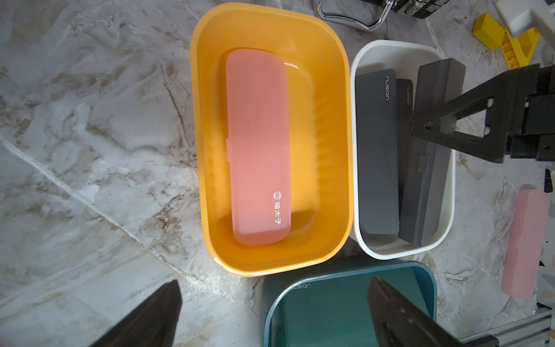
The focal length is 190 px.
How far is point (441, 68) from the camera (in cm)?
19.7
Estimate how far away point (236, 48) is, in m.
0.219
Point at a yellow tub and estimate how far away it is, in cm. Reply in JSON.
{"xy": [293, 35], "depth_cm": 21.5}
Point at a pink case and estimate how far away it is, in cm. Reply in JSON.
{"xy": [259, 159], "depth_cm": 23.1}
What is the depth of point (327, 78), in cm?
24.0
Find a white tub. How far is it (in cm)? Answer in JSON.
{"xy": [382, 54], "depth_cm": 24.0}
